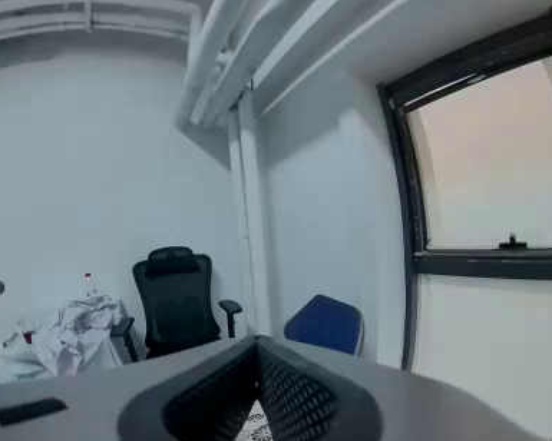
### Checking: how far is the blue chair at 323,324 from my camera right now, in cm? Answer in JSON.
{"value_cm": 76.0}

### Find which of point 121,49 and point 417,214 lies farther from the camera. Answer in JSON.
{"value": "point 121,49"}

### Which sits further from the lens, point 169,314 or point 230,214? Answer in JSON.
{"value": "point 230,214"}

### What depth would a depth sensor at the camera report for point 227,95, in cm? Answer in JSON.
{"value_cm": 116.5}

